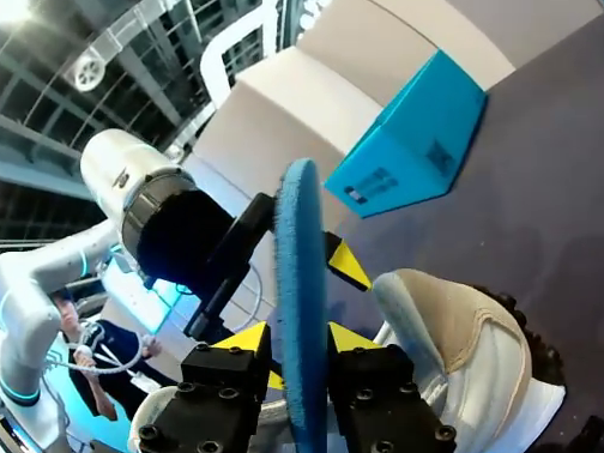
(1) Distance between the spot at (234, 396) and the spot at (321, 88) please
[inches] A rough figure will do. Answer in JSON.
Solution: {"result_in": 81}
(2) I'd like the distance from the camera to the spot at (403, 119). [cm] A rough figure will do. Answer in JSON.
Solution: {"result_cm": 33}
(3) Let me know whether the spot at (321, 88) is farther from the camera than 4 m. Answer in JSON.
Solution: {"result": false}
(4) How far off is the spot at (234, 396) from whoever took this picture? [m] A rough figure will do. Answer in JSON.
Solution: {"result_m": 0.06}
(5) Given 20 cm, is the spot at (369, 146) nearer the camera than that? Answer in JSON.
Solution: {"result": false}
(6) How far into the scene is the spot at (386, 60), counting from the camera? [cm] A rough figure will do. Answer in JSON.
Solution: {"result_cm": 172}
